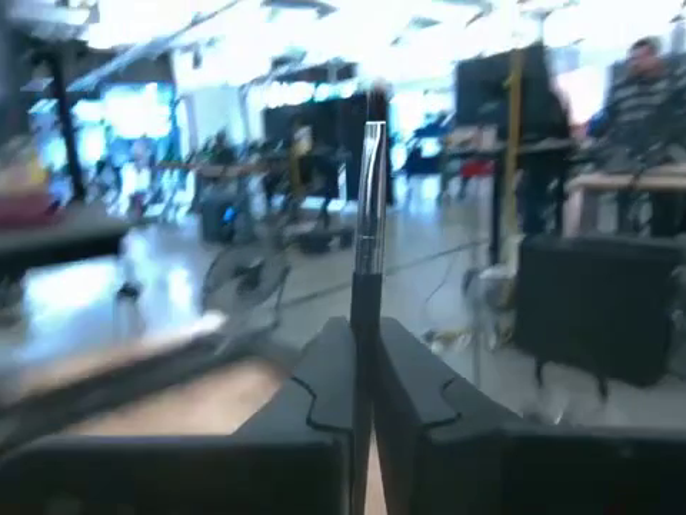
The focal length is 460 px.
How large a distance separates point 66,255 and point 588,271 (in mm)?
1954

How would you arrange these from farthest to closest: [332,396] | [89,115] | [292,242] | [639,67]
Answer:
[89,115] > [292,242] > [639,67] > [332,396]

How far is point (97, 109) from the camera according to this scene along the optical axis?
4.919m

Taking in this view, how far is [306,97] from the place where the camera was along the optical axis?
4.959 metres

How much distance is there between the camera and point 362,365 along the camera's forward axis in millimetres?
92

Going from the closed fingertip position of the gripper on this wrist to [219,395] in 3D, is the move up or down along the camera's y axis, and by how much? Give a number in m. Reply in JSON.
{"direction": "down", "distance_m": 0.129}

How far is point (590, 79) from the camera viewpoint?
262.0 cm

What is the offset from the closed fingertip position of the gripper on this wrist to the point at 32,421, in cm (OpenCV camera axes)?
(-30.2, 13.8, 31.3)

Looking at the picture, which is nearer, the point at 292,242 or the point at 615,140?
the point at 615,140

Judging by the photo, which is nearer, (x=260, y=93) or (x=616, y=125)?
(x=616, y=125)

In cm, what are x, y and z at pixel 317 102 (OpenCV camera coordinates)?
(-27.1, -162.5, 485.8)

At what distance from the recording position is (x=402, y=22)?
183.99 inches

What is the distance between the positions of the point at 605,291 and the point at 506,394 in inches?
23.14

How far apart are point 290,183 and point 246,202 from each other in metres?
0.485

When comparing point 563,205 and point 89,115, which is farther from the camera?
point 89,115

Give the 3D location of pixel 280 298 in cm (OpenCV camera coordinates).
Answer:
(-44.1, 28.5, 322.9)

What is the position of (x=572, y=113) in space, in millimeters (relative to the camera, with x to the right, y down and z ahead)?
(1226, -771, 2563)

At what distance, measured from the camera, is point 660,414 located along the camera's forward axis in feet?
5.766

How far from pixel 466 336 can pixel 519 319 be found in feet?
1.098

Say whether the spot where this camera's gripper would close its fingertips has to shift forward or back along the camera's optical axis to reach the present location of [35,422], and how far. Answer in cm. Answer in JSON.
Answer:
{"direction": "forward", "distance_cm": 31.2}

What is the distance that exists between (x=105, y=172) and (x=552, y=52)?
15.042ft

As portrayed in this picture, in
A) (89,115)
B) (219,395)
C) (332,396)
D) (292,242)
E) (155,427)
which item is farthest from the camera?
(89,115)

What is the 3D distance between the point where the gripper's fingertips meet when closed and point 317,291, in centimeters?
325.0

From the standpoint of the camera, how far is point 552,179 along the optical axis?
2707 millimetres

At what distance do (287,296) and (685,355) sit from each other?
7.263 feet

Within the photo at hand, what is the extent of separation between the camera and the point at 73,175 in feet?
3.360

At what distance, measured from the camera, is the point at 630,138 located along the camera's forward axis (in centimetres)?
241.4
